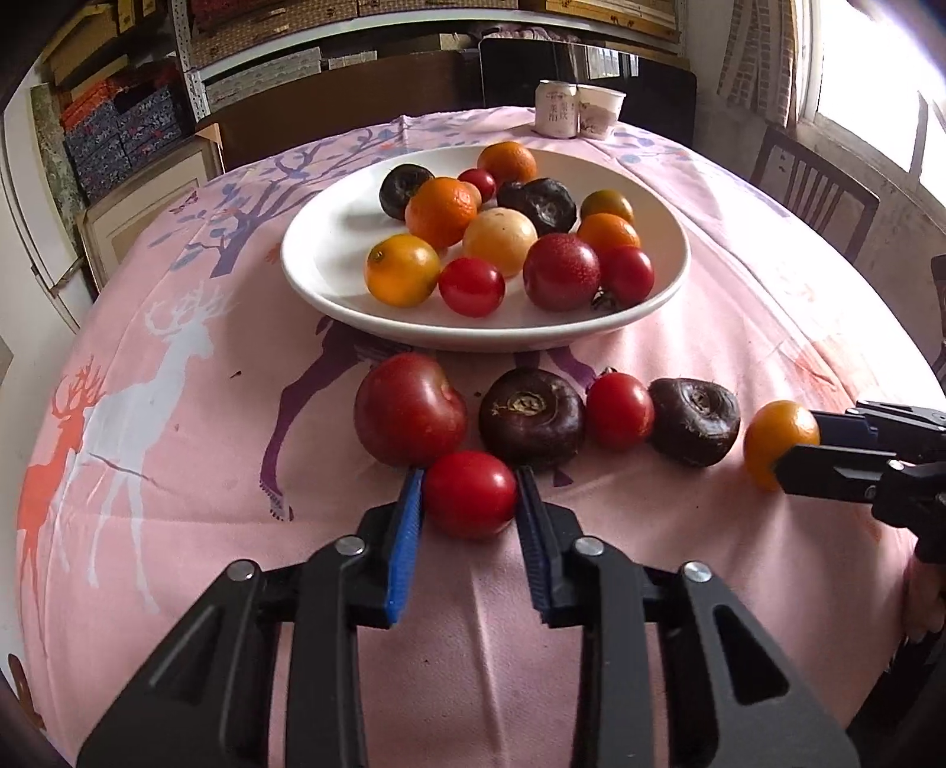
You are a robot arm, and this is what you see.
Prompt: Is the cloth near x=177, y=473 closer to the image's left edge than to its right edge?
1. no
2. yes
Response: 2. yes

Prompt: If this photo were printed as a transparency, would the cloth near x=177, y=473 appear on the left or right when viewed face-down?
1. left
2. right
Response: 2. right

